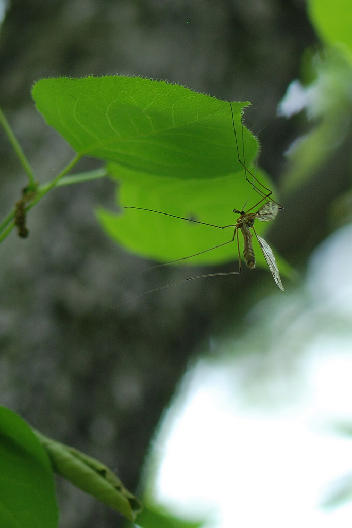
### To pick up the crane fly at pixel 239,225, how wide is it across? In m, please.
~0.051 meters

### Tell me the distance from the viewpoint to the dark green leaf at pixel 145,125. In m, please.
~0.150 meters

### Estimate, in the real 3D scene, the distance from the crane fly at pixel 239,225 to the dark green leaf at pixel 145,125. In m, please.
~0.057 meters

